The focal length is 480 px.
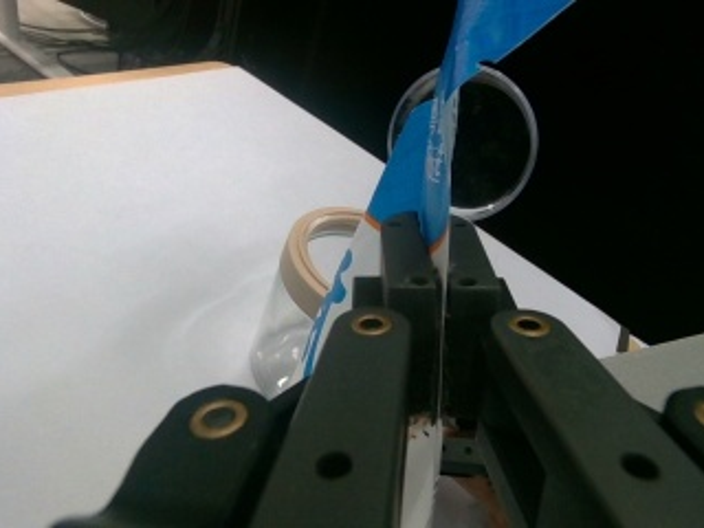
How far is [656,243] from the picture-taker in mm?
1007

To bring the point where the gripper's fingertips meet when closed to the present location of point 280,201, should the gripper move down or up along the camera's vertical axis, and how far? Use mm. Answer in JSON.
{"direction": "up", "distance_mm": 48}

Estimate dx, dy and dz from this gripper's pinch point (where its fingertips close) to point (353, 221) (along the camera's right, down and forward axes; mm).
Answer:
(-13, -19, 153)

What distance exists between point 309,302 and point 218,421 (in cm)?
15.3

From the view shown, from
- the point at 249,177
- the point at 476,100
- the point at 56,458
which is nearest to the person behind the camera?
the point at 56,458

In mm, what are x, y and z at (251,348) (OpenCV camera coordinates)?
(-59, 50, 290)

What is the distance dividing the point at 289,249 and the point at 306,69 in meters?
1.312

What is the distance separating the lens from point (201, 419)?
0.063m

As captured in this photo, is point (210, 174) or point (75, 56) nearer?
point (210, 174)

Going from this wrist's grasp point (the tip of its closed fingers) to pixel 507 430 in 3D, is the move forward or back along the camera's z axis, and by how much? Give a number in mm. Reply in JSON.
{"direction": "back", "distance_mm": 32}

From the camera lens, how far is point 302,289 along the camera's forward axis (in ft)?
0.709

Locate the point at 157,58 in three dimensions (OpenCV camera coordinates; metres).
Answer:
(-0.729, -0.776, 1.858)

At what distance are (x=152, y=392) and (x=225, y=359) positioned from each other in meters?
0.042

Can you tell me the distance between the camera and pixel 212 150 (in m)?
0.427

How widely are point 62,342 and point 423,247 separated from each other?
23.2 centimetres

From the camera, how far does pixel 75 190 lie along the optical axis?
0.339 metres

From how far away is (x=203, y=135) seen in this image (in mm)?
439

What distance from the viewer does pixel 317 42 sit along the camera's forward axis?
135.0 cm

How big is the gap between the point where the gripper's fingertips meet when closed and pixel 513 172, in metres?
0.159

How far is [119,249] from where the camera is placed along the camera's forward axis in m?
0.314

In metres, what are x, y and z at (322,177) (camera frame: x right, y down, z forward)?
(-0.027, -0.082, 0.455)

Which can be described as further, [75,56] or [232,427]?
[75,56]

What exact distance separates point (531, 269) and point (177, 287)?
1.063 feet

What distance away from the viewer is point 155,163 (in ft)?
1.273

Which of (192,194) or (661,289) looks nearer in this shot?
(192,194)

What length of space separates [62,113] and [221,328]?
24.1 centimetres

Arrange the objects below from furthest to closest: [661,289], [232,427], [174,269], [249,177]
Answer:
1. [661,289]
2. [249,177]
3. [174,269]
4. [232,427]
